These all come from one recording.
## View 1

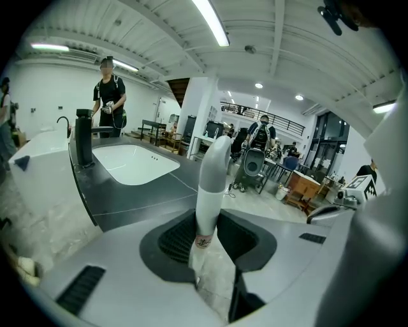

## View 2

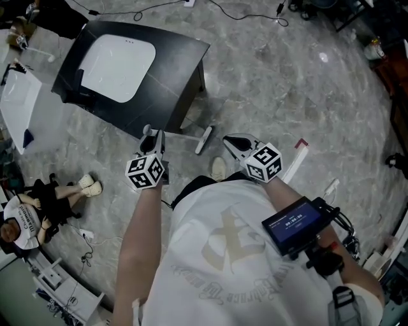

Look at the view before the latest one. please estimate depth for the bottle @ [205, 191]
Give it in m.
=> 0.086
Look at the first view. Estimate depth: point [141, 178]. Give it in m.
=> 0.261
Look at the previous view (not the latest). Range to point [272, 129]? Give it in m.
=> 1.472
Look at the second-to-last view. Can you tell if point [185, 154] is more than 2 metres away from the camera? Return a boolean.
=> true
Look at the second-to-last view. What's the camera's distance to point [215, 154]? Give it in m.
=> 0.079
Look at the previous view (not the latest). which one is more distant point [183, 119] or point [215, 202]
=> point [183, 119]
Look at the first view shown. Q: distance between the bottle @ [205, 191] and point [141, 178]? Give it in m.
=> 0.262
